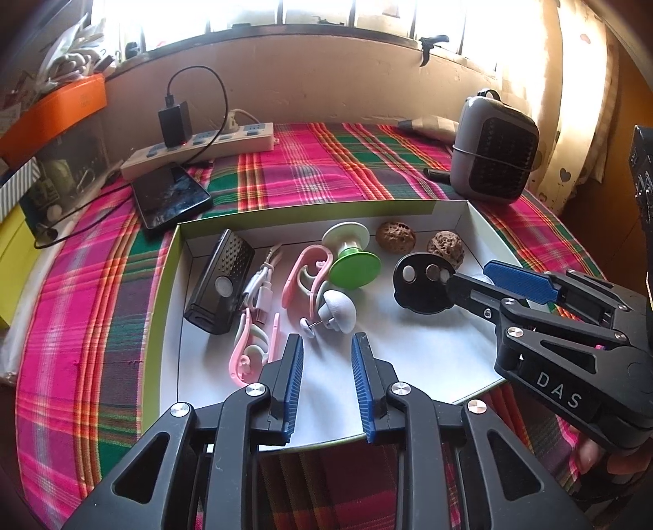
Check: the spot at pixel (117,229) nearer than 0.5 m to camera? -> yes
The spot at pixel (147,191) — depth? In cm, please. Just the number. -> 24
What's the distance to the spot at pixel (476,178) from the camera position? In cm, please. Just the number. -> 24
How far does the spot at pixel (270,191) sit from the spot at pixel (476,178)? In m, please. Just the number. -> 0.24
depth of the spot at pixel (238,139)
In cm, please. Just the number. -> 30
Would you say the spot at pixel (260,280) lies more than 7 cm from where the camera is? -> yes
